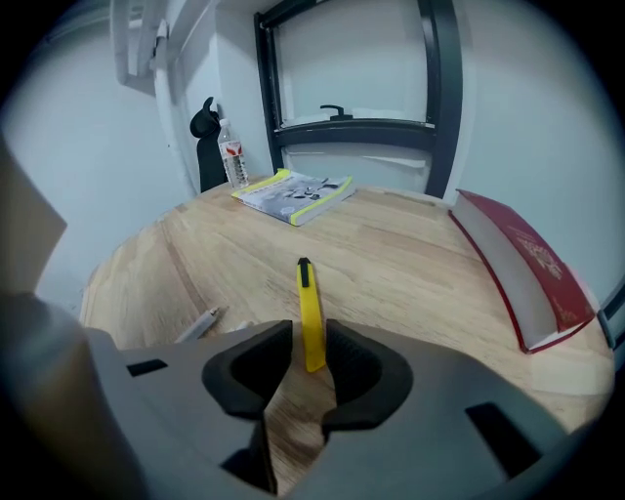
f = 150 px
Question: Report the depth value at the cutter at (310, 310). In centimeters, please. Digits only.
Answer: 11.7

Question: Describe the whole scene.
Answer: A gripper with black fingertips is positioned around a yellow utility knife on a round wooden table. A thick red book, a grey and white book with yellow edges, a plastic bottle and a pen-like object are also on the table. Behind it are pale walls and a dark-framed window.

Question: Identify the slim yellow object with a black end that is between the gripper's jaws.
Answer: It is a yellow utility knife with a black end.

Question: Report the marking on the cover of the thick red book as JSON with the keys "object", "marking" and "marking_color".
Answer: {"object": "thick red book", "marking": "ornate emblem-like design", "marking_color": "light gold or beige"}

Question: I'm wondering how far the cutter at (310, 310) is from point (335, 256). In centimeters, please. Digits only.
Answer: 7.4

